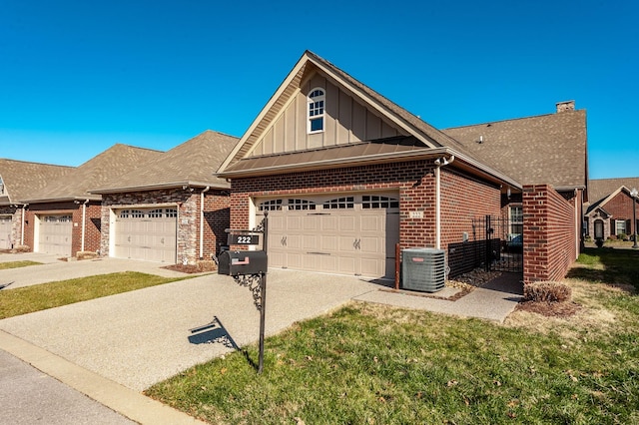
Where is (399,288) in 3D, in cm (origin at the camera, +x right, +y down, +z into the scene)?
(192, 183, 895)

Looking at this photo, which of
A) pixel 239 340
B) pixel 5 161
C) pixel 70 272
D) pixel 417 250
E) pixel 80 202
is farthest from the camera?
pixel 5 161

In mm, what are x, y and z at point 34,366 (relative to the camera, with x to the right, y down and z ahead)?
(-3630, 1964, 4762)

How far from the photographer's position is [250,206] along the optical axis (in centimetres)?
1286

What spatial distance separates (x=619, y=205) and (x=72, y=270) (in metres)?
47.6

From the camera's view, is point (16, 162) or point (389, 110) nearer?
point (389, 110)

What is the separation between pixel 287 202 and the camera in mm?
12297

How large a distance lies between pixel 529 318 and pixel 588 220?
135 ft

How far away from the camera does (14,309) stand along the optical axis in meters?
7.77

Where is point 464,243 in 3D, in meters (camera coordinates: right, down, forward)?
(4.26, 0.92, 10.95)

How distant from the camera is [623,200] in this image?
38.8m

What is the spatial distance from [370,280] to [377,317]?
3.54 m

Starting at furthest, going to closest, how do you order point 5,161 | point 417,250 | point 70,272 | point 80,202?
point 5,161 > point 80,202 > point 70,272 > point 417,250

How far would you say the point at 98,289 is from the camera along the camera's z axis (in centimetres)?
982

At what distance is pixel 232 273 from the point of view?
154 inches

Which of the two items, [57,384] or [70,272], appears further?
[70,272]

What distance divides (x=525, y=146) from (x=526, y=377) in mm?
19689

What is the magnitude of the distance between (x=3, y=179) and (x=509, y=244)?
104 feet

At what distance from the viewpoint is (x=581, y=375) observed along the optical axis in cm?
413

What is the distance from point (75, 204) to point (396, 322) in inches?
769

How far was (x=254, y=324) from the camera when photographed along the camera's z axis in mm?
6273

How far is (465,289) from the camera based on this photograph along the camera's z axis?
347 inches

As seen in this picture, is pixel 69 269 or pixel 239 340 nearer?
pixel 239 340
